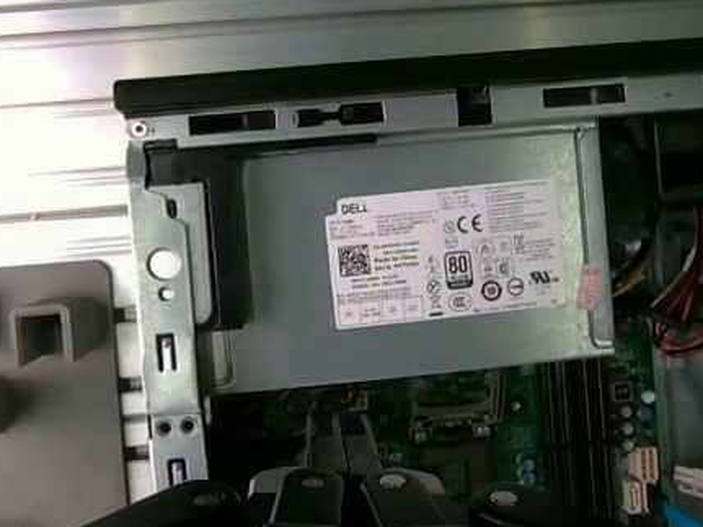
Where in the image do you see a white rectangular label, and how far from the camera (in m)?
[449, 255], 0.216 m

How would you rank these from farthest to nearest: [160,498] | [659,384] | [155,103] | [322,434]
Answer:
[659,384] → [155,103] → [322,434] → [160,498]

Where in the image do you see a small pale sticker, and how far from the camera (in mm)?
(592, 289), 221 mm

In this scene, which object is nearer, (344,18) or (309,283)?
(309,283)

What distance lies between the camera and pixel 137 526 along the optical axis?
0.096 meters

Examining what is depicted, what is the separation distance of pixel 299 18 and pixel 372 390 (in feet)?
0.696

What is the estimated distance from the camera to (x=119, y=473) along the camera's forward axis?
36.1 cm

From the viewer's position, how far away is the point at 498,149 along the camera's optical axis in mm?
215

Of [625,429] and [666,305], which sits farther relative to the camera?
[625,429]

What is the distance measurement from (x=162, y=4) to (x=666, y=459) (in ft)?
1.276

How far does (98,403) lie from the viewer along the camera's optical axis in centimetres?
35.8

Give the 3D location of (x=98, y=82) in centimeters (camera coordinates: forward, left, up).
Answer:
(35.2, 14.3, 10.2)

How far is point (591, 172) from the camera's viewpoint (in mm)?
219

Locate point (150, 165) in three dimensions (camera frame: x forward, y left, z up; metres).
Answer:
(0.193, 0.061, 0.030)

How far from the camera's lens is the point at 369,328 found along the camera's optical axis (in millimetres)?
215

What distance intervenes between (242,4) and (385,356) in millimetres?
238

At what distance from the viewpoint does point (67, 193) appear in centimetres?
35.4

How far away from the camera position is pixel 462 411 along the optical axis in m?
0.360

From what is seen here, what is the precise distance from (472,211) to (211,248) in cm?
8.6

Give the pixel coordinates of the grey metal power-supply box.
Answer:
(284, 301)
